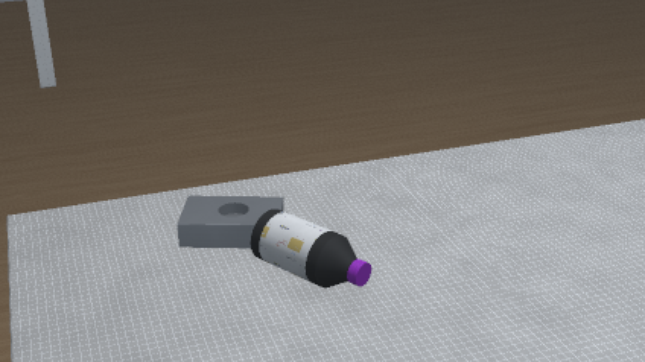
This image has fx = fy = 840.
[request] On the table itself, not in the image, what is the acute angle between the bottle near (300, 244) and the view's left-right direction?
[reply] around 40 deg
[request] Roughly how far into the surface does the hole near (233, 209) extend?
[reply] around 16 mm
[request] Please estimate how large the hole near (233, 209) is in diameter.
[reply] around 41 mm
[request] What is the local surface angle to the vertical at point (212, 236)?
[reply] around 0 deg
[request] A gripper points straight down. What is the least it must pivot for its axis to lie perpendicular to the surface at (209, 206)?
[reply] around 0 deg
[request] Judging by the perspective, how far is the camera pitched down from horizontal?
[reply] around 26 deg
